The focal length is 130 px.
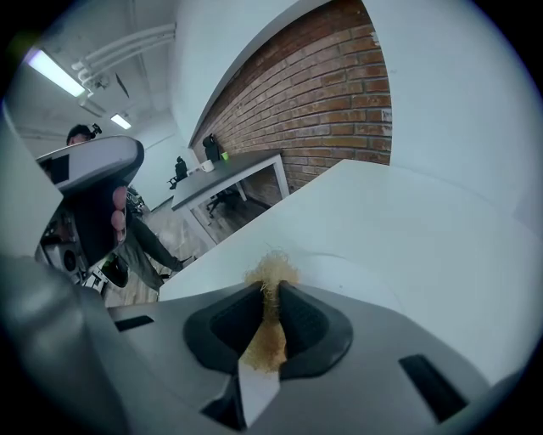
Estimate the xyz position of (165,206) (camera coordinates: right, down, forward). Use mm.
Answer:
(-3618, -376, 3578)

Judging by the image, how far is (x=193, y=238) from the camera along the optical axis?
1745 millimetres

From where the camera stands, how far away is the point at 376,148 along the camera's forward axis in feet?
1.34

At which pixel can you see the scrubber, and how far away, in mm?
(271, 274), 108 mm

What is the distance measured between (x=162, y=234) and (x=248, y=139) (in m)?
2.52

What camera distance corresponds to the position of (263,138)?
0.93 meters

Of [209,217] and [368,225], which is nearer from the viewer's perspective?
[368,225]

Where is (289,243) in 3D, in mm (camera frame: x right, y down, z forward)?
(24, 37, 182)

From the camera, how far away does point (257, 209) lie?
1780 millimetres

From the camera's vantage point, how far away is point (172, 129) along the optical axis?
3169mm

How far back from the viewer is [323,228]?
0.609 feet

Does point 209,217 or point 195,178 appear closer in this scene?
point 195,178

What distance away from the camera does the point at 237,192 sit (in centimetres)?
219.3

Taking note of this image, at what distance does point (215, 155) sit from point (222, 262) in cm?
199.1

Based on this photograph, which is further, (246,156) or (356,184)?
(246,156)

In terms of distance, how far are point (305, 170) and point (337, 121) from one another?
0.37 m

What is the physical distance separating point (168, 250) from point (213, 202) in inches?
43.31

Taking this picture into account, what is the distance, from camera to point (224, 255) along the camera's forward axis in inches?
7.67
